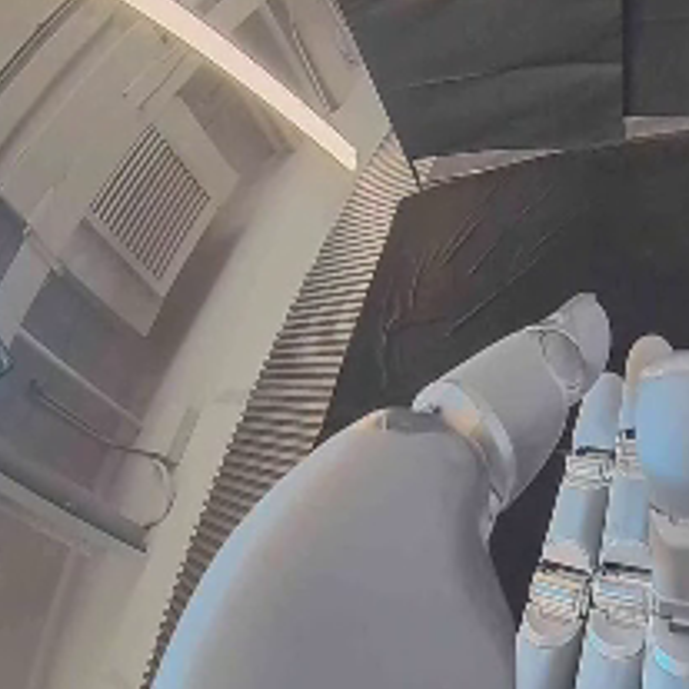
Point (357, 158) and point (684, 14): which one is nearer to the camera? Reply in plain English. Measured from the camera, the closer of point (357, 158) and point (684, 14) is point (684, 14).
What's the length of the vector from point (88, 687) to point (684, 14)? Reply in plain English. The 3D distance between point (88, 687) and point (684, 14) comes to 8.3 ft.
Point (324, 357) is how far from the camera? Reply in plain English. The camera sees point (324, 357) at a depth of 5.6 ft.
Could you tell me how far apart point (201, 317) and point (357, 158) really are? Reply in plain English. The actual distance between point (201, 317) and point (357, 158) is close to 3.4 ft.
Hey, which is nearer the camera, point (454, 171) or point (570, 141)? Reply in plain English. Of point (454, 171) and point (570, 141), nearest the camera position is point (570, 141).
Work out how far point (88, 687) is from the camera's viewpoint. Reply in plain English. The image puts point (88, 687) at a depth of 4.7 ft.
Is the gap between the camera and point (201, 317) smaller than 10 ft? Answer yes or no. yes
Length of the straight line joining point (570, 141) and point (324, 357)? Reply in plain English. A string stretched from point (570, 141) to point (324, 357) would measure 3.4 ft.
